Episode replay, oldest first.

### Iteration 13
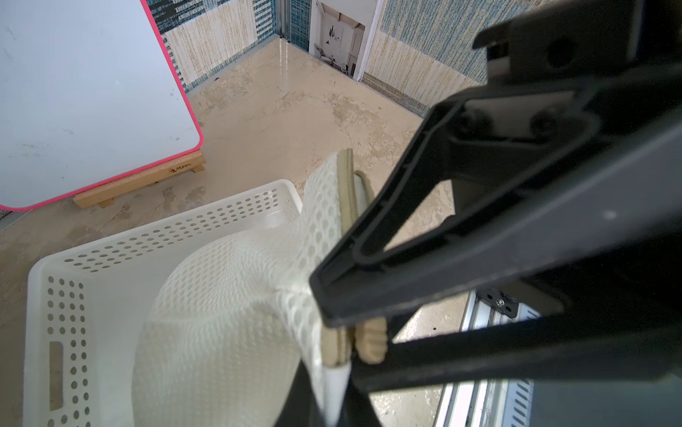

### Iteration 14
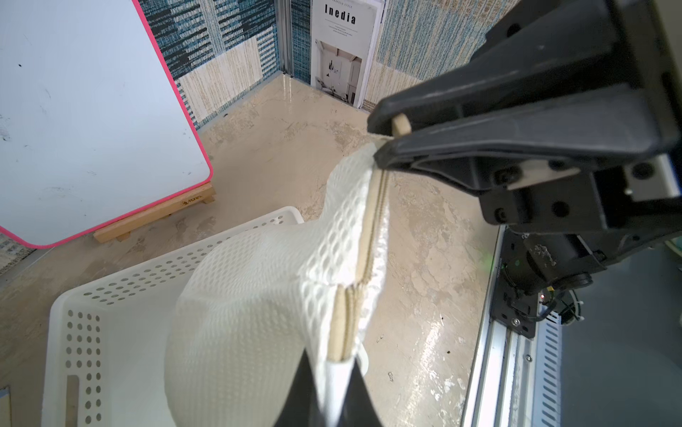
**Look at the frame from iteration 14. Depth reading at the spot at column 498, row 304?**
Somewhere near 0.424 metres.

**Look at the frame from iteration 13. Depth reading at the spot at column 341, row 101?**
I'd say 0.619 metres.

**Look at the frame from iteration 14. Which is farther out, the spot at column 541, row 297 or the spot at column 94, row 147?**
The spot at column 541, row 297 is deeper.

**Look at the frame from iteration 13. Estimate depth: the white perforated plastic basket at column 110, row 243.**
It's 0.309 metres away.

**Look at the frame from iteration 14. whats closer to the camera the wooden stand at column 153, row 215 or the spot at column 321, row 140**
Pretty sure it's the wooden stand at column 153, row 215.

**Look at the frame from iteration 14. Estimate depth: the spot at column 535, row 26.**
0.079 metres or so.

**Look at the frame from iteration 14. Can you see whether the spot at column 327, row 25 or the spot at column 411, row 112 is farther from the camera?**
The spot at column 327, row 25 lies farther out.

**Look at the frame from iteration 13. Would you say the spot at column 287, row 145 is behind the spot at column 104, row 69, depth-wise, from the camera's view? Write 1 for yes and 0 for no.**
1

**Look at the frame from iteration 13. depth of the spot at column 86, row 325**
I'd estimate 0.320 metres.

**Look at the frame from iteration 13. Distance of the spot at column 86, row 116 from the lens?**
Estimated at 0.298 metres.

